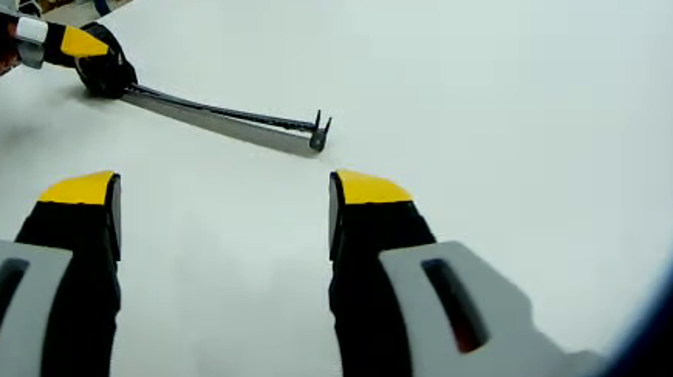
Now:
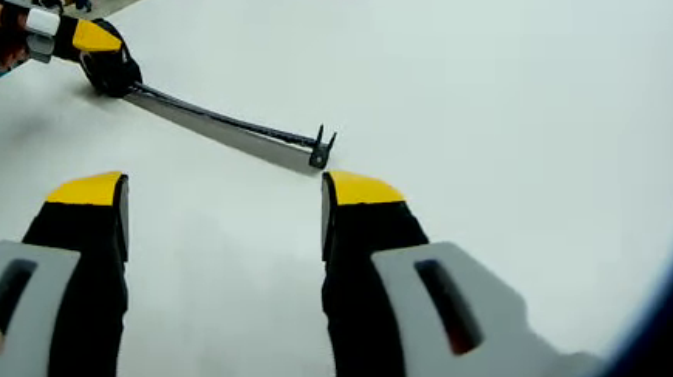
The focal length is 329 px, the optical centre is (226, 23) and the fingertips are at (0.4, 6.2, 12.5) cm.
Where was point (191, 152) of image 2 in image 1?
[189, 148]
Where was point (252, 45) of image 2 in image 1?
[243, 45]
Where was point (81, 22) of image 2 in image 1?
[68, 29]
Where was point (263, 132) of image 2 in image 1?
[263, 121]
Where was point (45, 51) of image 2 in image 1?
[36, 58]
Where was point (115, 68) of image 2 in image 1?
[111, 71]
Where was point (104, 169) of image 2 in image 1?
[97, 168]
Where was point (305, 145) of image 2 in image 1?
[304, 130]
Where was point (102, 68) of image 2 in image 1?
[99, 71]
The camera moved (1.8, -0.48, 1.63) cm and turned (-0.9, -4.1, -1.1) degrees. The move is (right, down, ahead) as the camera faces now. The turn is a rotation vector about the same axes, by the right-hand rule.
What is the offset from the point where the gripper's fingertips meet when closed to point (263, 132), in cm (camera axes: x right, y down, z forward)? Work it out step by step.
Match in image 1: (263, 121)
Lens distortion: small
With the camera's turn undone = (263, 121) rotated by (0.9, 4.1, 1.1) degrees = (285, 117)
Disparity in x = 285 - 263 = 22 px
Pixels from centre = 285 - 226 = 59 px
Depth = (focal length × move right - pixels from centre × move ahead) / disparity = (329 × 1.8 - 59 × 1.63) / 22 = (592.2 - 96.17) / 22 = 496.03 / 22 = 22.5 cm
Right of the camera ≈ 2.7 cm
Down from the camera ≈ 7.8 cm
Offset = (right, down, depth) - fingertips = (2.7, 7.8, 22.5) - (0.4, 6.2, 12.5) = (2.3, 1.6, 10.0) cm
Is that point where the fingertips would close? no
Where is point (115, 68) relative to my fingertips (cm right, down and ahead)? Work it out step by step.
Match in image 1: (111, 71)
Lens distortion: small
With the camera's turn undone = (111, 71) rotated by (0.9, 4.1, 1.1) degrees = (136, 63)
Disparity in x = 136 - 115 = 21 px
Pixels from centre = 136 - 226 = -90 px
Depth = (focal length × move right - pixels from centre × move ahead) / disparity = (329 × 1.8 - (-90) × 1.63) / 21 = (592.2 - (-146.7)) / 21 = 738.9 / 21 = 35.2 cm
Right of the camera ≈ -12.4 cm
Down from the camera ≈ 5.1 cm
Offset = (right, down, depth) - fingertips = (-12.4, 5.1, 35.2) - (0.4, 6.2, 12.5) = (-12.8, -1.1, 22.7) cm
Is that point where the fingertips would close? no
